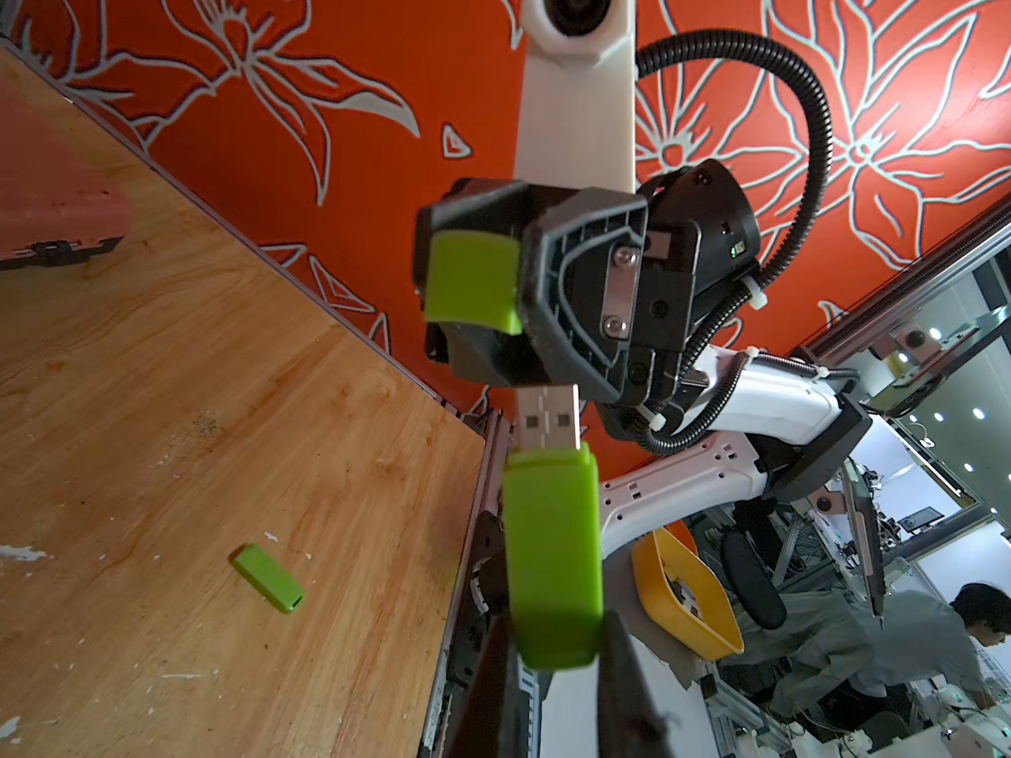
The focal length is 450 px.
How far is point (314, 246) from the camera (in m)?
0.63
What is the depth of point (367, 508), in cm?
45.8
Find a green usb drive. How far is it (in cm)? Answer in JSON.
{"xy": [258, 568], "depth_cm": 34.4}
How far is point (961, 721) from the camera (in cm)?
71.4
